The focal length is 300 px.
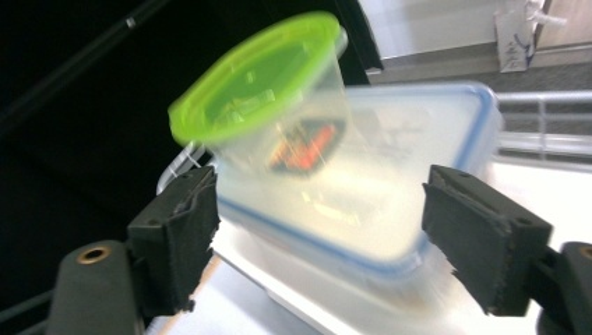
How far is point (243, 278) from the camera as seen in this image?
52.7 cm

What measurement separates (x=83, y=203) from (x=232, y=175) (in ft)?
3.673

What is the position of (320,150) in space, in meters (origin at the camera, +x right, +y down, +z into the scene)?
(0.017, -0.011, 0.204)

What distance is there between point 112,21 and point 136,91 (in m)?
0.233

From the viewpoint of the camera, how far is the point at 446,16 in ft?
4.844

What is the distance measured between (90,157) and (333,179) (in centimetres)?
115.8

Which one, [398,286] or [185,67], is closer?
[398,286]

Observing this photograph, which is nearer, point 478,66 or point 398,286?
point 398,286

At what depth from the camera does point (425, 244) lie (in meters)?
0.129

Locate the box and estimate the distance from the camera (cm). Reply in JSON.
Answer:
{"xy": [391, 203], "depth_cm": 14.9}

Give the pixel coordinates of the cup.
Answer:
[279, 105]

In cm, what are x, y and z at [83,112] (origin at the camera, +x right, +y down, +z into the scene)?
(-71.3, -18.4, 101.1)

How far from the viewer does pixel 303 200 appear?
0.590 feet

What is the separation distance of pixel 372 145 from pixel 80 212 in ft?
4.050

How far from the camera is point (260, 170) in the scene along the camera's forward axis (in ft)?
0.727

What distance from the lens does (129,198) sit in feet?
3.846

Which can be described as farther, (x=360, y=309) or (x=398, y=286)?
(x=360, y=309)

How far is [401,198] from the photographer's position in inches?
5.83

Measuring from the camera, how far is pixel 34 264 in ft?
3.340
